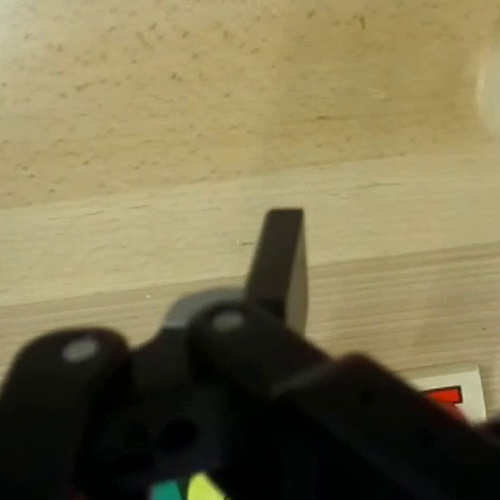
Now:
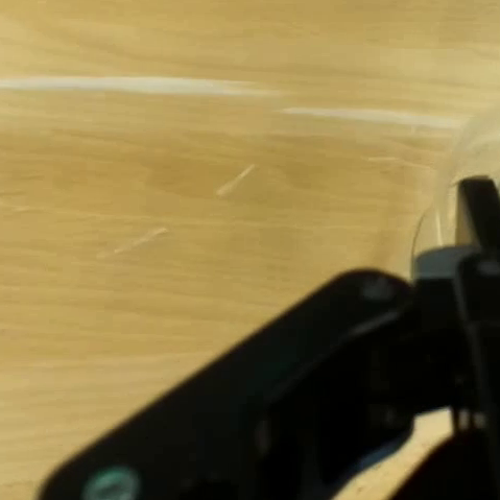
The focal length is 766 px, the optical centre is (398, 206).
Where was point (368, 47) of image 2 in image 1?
out of view
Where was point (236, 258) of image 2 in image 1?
out of view
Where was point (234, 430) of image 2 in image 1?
on the gripper
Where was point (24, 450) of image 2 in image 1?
out of view
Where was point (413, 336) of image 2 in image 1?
on the gripper
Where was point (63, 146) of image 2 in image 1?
out of view
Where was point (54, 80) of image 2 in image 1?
out of view
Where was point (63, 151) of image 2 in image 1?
out of view
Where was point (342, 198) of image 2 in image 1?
out of view
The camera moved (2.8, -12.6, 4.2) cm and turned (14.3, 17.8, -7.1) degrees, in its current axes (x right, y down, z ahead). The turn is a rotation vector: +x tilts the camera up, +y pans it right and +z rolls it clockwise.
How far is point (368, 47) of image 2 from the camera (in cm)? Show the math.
In image 1: out of view, so can't triangulate
Depth ≈ 30.8 cm
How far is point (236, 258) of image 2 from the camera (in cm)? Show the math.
In image 1: out of view, so can't triangulate
Depth ≈ 28.5 cm
